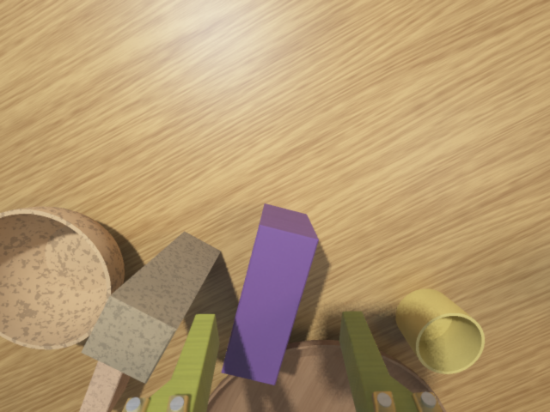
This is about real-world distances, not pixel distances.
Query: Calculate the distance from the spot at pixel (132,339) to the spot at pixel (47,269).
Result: About 0.153 m
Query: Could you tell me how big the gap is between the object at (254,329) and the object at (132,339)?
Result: About 0.024 m
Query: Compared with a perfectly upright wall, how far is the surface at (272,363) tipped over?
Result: About 90°
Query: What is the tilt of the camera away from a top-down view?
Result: About 11°
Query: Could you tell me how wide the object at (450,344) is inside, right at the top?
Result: About 0.043 m
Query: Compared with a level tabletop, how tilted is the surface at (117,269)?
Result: About 83°
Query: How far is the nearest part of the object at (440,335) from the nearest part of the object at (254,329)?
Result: About 0.092 m
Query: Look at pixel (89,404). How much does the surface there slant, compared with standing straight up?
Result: About 90°
